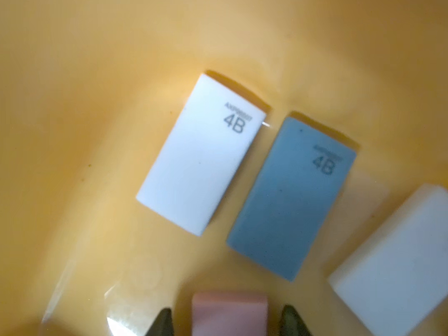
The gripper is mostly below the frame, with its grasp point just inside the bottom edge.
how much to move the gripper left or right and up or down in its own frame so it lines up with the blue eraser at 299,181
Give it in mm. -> The in-plane displacement from the gripper axis to the blue eraser at 299,181 amounts to 22 mm right and 44 mm up.
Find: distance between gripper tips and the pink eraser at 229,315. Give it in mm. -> Right now, the pink eraser at 229,315 is 9 mm from the gripper tips.
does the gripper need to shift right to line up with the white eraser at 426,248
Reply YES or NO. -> YES
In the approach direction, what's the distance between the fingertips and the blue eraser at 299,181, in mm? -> Along where the gripper points, the separation between its tips and the blue eraser at 299,181 is 15 mm.
